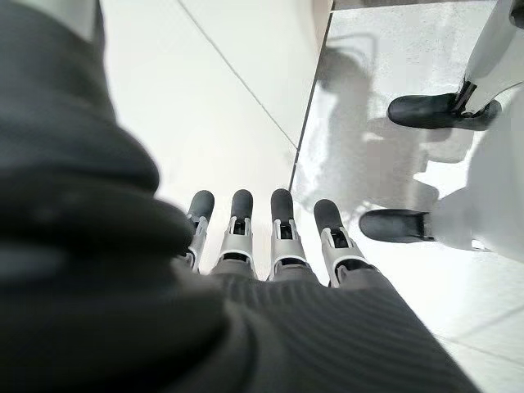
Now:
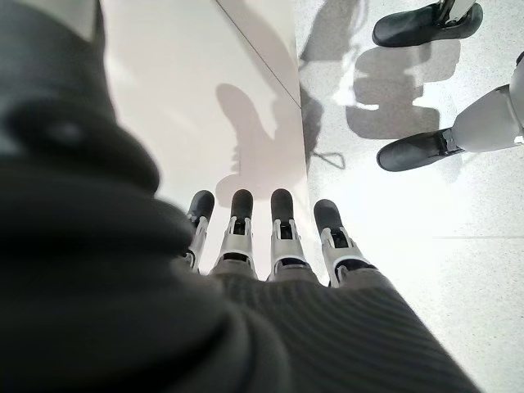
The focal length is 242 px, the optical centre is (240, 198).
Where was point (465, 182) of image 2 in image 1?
[440, 273]
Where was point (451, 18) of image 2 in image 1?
[467, 110]
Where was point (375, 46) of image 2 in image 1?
[389, 115]
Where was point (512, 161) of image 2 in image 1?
[494, 268]
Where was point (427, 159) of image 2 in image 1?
[406, 237]
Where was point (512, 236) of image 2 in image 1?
[475, 346]
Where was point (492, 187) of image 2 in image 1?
[467, 287]
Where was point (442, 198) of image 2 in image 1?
[413, 282]
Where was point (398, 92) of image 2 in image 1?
[397, 164]
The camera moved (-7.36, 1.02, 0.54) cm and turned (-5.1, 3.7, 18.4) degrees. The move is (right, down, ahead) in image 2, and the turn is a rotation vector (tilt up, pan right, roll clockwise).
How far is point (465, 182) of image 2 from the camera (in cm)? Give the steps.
Match in image 1: (440, 273)
Lens distortion: small
Corrected for the turn = (440, 273) rotated by (5.1, -3.7, -18.4) degrees = (422, 187)
Disparity in x = 422 − 465 = -43 px
Pixels from centre = 422 − 240 = 182 px
Depth = (focal length × move right − pixels from centre × move ahead) / disparity = (242 × (-7.36) − 182 × 0.54) / (-43) = (-1781.12 − 98.28) / (-43) = -1879.4 / (-43) = 43.7 cm
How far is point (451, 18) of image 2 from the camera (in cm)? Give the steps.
Match in image 1: (467, 110)
Lens distortion: too large to triangulate
Depth by eye ≈ 39.6 cm
